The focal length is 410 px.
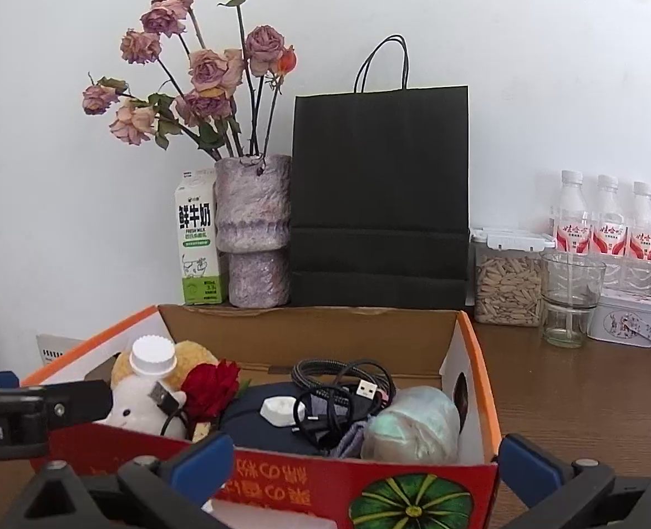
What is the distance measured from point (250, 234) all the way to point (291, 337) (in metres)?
0.26

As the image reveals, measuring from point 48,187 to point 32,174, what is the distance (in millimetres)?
107

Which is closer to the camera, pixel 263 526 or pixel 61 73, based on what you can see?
pixel 263 526

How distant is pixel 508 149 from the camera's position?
0.58m

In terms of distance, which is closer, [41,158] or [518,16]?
[518,16]

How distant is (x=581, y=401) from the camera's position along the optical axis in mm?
318

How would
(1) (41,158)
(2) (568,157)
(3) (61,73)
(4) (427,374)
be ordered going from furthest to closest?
(1) (41,158) → (3) (61,73) → (2) (568,157) → (4) (427,374)

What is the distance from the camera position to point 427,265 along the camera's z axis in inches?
21.44

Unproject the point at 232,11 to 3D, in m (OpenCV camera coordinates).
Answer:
(-0.192, -0.506, 0.690)

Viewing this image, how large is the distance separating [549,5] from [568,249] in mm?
418

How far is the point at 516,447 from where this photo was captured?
0.10 metres

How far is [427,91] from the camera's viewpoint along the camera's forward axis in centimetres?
51.2

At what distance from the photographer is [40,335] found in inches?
42.68

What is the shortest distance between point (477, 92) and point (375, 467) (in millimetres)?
596

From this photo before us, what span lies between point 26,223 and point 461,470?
4.318 feet

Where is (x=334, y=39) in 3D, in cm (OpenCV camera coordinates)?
(0.6, -39.2, 63.9)

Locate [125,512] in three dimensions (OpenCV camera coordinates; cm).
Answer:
(-4.7, 5.2, 7.2)

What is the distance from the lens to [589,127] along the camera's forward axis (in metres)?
0.53

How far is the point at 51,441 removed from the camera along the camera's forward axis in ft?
0.70

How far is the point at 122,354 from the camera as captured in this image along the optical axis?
0.33 meters

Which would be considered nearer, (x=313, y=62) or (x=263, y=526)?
(x=263, y=526)

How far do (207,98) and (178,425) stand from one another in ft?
1.39

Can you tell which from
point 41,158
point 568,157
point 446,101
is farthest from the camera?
point 41,158
